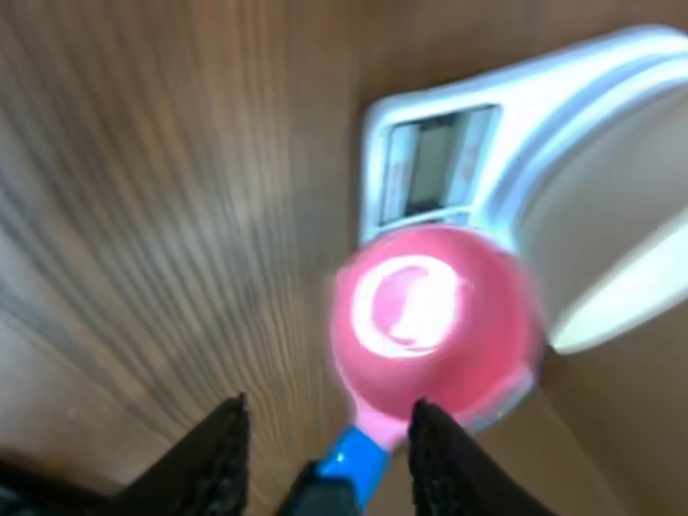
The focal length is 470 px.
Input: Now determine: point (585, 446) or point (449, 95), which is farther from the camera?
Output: Point (585, 446) lies farther out.
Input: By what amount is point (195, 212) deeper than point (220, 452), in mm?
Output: Just about 138 millimetres.
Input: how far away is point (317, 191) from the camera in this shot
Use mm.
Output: I'd say 234 millimetres.
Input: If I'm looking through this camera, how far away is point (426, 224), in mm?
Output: Somewhere near 264 millimetres.
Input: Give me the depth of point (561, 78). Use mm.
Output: Roughly 212 millimetres from the viewpoint.
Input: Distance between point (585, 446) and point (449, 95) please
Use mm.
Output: My estimate is 972 millimetres.
